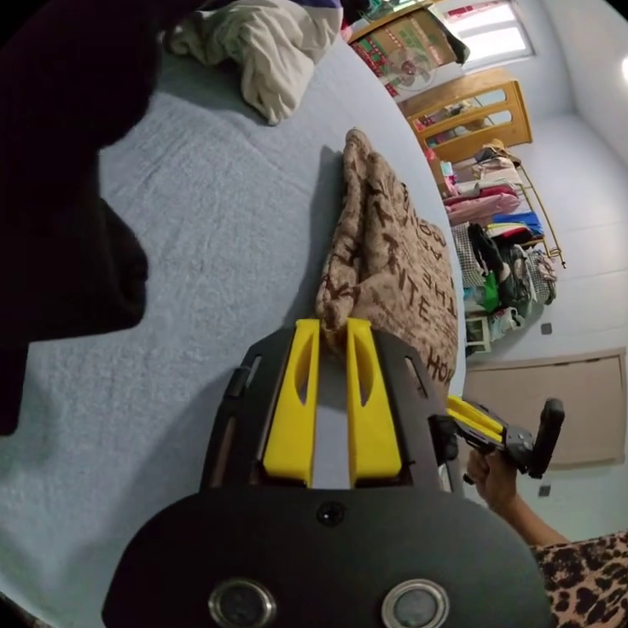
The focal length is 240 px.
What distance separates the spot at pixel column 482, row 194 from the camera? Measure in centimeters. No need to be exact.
201 cm
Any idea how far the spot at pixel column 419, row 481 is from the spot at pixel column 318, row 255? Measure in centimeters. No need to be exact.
26 cm
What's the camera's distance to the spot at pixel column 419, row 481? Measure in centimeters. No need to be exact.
5 cm
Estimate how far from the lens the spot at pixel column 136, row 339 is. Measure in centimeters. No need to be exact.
14 cm
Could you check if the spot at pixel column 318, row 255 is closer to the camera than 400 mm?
yes
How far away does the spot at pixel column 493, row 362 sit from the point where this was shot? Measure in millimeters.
2085 mm
